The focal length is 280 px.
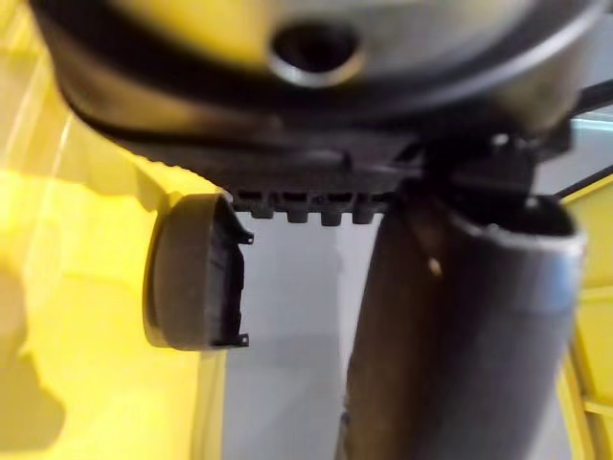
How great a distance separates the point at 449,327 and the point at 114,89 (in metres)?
0.07

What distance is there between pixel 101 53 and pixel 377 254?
2.48 inches

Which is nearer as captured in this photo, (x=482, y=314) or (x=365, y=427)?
(x=482, y=314)

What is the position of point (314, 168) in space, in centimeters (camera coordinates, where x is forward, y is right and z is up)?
(6.0, -0.1, 1.6)

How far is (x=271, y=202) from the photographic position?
0.10 m

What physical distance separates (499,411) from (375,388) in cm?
2.5

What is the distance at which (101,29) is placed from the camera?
4.1cm

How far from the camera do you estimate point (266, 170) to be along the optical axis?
0.205 ft

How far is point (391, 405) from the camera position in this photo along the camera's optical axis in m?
0.06

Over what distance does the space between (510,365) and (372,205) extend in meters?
0.06

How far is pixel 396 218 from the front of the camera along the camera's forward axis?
0.206 feet

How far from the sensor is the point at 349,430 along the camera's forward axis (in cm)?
8.1

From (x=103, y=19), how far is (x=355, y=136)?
1.60 inches

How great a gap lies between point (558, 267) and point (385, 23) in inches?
1.73

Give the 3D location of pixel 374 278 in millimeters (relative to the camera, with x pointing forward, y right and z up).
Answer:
(70, 14, -8)

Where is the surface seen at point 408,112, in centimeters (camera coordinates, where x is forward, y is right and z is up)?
(4.7, 1.5, 2.2)

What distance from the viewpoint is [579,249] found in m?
0.05

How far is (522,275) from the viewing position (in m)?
0.04

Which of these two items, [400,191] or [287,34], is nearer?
[287,34]

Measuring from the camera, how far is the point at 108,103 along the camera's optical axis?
4.9 cm
